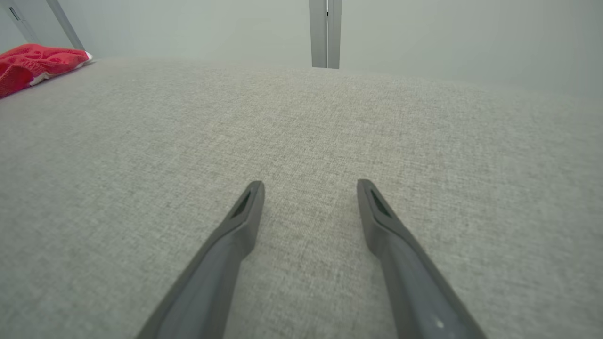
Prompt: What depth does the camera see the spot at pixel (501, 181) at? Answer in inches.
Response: The spot at pixel (501, 181) sits about 4.4 in away.

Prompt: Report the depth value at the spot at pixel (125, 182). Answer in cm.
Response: Estimated at 13.0 cm.

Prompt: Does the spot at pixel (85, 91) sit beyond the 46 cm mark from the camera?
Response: No.

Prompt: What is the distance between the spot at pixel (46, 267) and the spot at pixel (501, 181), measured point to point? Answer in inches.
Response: That's roughly 8.5 in.

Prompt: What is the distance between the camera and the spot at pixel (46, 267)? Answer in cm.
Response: Close to 9.7 cm.

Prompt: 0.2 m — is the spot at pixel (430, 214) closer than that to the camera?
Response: Yes.

